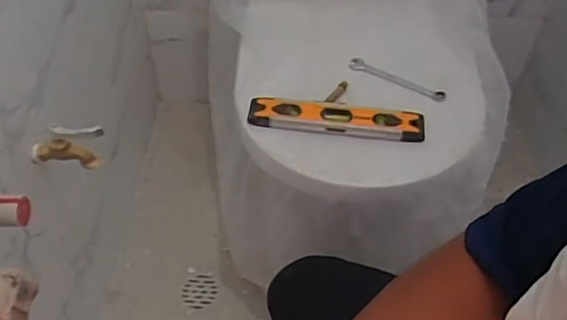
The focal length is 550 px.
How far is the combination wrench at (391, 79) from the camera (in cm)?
76.0
